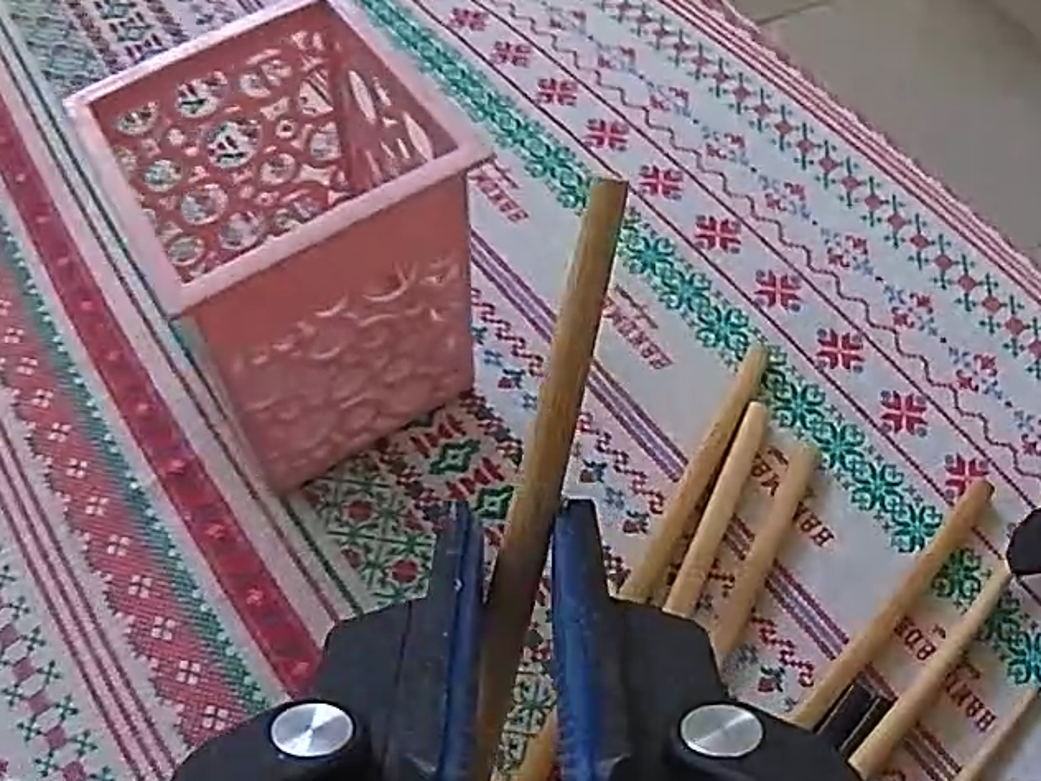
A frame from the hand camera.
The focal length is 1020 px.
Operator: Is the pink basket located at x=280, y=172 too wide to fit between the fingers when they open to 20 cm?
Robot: no
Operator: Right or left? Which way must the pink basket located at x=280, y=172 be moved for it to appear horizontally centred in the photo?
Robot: right
